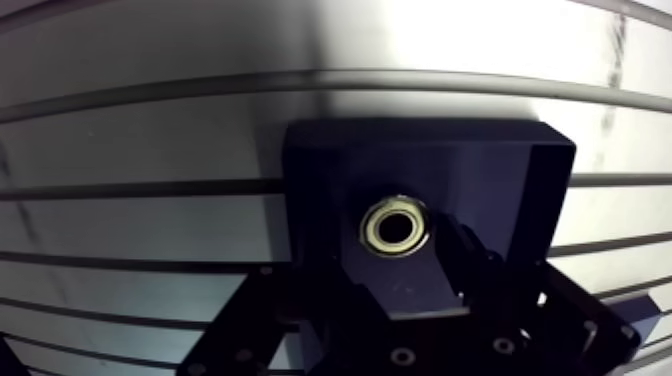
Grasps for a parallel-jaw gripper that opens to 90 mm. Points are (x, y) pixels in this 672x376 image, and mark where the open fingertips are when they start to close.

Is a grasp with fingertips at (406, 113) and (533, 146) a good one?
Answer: No

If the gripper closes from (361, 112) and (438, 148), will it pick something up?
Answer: No

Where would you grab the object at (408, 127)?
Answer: [[439, 171], [476, 89]]

